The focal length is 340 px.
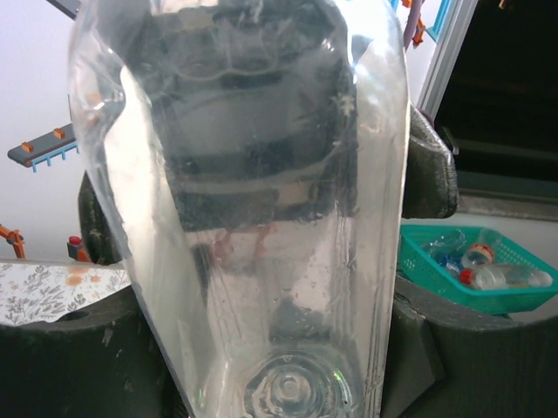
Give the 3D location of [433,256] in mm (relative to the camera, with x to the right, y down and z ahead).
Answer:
(392, 116, 842)

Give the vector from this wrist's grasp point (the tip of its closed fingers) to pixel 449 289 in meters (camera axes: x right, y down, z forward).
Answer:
(0.357, 0.146, 0.550)

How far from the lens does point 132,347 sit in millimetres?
73

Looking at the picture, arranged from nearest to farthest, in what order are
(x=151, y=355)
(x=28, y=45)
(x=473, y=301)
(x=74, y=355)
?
(x=74, y=355) → (x=151, y=355) → (x=28, y=45) → (x=473, y=301)

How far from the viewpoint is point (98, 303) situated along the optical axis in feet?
0.284

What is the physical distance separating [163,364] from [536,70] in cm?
97.3

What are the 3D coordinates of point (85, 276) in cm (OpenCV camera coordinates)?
(-38.9, 13.7, 69.5)

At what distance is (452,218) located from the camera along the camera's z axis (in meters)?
0.888

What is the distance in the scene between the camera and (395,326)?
0.081m

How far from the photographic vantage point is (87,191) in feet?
0.202

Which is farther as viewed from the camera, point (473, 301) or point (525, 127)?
point (525, 127)

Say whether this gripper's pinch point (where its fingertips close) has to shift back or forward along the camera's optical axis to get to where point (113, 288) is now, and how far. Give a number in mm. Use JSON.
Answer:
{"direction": "forward", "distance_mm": 527}

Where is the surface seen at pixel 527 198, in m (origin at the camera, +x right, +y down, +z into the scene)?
(0.678, -0.031, 0.912)

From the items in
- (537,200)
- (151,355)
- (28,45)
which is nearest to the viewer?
(151,355)

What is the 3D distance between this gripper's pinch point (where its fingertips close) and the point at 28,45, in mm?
680

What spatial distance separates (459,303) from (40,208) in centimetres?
89.4

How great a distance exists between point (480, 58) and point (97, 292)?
36.76 inches

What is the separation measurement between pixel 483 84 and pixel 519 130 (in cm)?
16.4

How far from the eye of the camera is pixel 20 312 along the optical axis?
0.594 m

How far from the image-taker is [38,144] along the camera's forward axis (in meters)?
0.661

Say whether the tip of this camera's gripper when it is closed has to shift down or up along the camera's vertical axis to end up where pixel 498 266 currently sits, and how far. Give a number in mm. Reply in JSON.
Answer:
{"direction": "down", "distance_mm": 108}

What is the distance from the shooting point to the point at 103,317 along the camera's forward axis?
0.241 feet

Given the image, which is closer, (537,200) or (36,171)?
(36,171)

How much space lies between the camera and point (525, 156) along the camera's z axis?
85.4cm

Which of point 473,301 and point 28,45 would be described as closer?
point 28,45

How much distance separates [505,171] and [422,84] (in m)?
0.384

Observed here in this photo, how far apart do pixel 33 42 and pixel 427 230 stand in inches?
36.16
